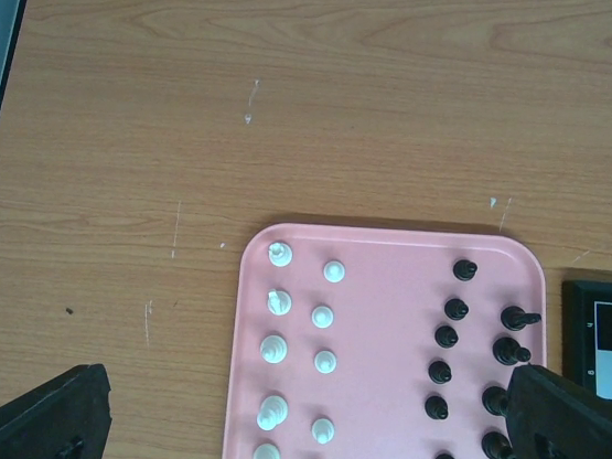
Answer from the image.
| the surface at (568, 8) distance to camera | 35.6 cm |
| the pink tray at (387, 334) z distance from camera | 31.5 cm |
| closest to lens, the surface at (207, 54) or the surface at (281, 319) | the surface at (281, 319) |
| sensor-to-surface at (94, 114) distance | 36.9 cm |
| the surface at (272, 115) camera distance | 35.6 cm |
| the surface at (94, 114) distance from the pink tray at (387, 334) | 30.3 cm |
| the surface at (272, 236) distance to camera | 33.2 cm |
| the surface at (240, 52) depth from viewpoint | 36.9 cm |
